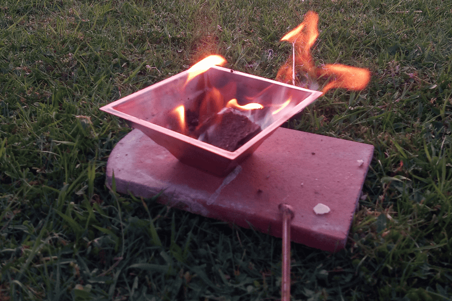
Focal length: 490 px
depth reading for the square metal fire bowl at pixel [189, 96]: 47.5 cm
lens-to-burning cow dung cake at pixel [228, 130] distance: 43.6 cm
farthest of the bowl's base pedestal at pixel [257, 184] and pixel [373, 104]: Pixel [373, 104]
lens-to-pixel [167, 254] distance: 39.8 cm
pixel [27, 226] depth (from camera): 41.5 cm
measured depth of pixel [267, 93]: 45.6 cm
